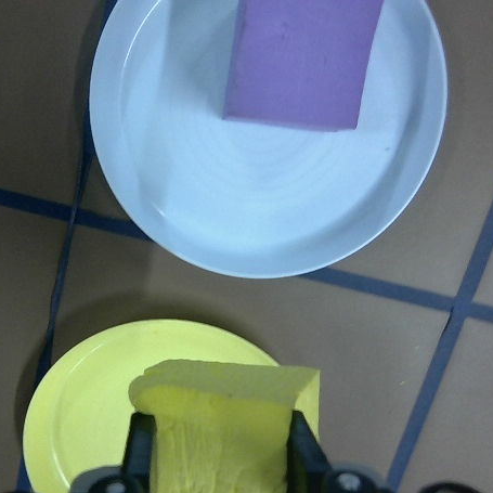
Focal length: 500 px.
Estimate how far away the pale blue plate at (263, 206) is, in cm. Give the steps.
Real size ~ 18.9 cm
Edge pixels: (94, 139), (439, 139)
Size in pixels = 439 - 94 = 345 px
Distance from the camera = focal length * real size / size in pixels = 500 * 18.9 / 345 = 27.4 cm
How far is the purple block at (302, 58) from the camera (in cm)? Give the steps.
Real size ~ 5.9 cm
Edge pixels: (233, 49), (366, 67)
Size in pixels = sqrt((366 - 233)**2 + (67 - 49)**2) = 134 px
Distance from the camera = focal length * real size / size in pixels = 500 * 5.9 / 134 = 22.0 cm
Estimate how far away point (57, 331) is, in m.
0.324
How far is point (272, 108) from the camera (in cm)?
22.6
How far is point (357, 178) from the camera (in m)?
0.287
